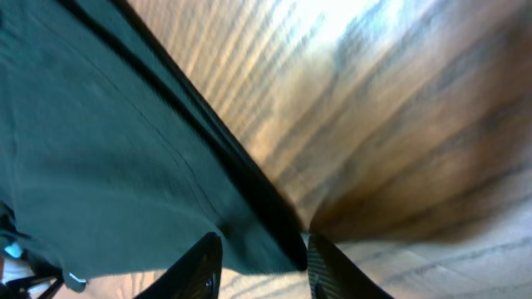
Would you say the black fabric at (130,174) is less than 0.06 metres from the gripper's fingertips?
no
